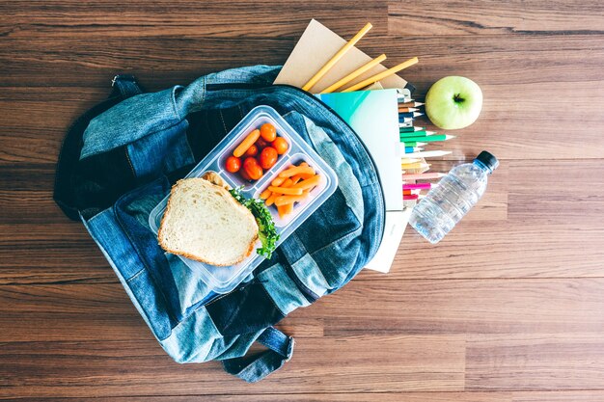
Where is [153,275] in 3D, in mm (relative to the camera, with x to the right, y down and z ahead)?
(-205, 103, 676)

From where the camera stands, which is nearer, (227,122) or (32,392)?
(227,122)

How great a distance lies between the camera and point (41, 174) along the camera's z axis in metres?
0.79

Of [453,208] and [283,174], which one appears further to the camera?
[453,208]

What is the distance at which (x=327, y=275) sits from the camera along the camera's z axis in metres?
0.70

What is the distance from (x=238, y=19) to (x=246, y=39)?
0.03 meters

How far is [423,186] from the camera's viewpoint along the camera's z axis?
756 mm

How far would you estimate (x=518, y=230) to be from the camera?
81 cm

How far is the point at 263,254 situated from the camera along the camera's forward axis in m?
0.63

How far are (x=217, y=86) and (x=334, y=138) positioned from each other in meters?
0.19

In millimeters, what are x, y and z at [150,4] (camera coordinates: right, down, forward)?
(-242, -313, 777)

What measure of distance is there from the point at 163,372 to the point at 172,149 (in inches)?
15.3

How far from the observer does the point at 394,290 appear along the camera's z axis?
2.68ft

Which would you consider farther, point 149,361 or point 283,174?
point 149,361

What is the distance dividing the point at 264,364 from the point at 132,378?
23 cm

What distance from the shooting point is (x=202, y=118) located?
2.27 ft

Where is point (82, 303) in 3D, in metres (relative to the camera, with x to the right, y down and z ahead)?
(-0.37, 0.17, 0.81)

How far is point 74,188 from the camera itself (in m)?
0.69

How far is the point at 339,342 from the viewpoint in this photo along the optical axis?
2.71 ft

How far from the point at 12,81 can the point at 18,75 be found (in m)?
0.01

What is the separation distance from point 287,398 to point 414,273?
1.00 feet
